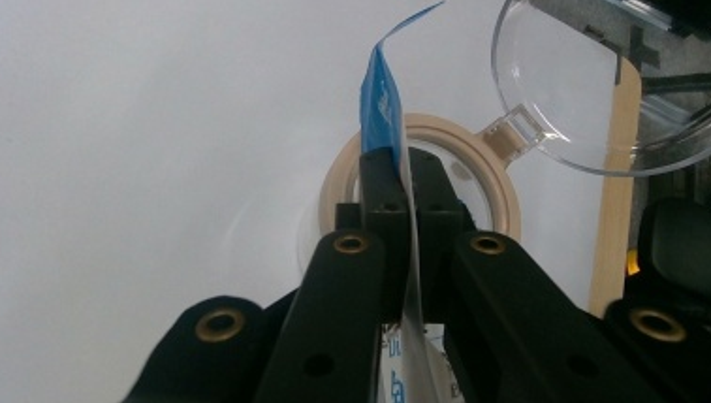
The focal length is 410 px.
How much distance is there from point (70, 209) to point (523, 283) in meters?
0.22

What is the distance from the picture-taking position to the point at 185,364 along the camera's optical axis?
2.19 inches

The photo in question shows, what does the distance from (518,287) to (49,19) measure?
28.5cm

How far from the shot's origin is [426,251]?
8.7 cm

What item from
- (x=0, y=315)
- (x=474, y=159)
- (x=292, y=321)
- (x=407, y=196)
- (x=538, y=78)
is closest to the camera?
(x=292, y=321)

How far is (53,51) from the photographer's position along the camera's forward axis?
229mm

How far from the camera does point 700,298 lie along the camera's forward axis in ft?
1.06

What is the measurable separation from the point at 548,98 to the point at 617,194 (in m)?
0.09

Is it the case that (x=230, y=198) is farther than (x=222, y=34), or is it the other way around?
(x=222, y=34)

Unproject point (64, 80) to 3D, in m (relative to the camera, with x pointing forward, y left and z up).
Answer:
(0.226, 0.159, 0.067)

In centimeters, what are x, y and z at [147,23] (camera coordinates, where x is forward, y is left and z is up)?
(24.7, 12.5, 10.7)

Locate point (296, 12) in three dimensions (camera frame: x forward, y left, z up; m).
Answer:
(0.275, 0.040, 0.128)

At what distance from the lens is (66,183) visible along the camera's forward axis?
0.21 meters

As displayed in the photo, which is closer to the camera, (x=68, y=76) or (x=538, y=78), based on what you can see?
(x=68, y=76)

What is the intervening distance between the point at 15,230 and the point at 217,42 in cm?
14.7

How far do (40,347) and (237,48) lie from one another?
0.620 ft

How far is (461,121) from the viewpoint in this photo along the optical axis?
28.4cm

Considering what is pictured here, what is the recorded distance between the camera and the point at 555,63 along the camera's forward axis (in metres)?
0.33

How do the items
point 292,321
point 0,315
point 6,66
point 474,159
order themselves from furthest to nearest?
point 6,66
point 0,315
point 474,159
point 292,321

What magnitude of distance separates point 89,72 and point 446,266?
0.24 m

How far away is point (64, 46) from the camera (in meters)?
0.23

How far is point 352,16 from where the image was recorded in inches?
11.23

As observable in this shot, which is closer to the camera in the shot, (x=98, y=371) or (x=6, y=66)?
(x=98, y=371)
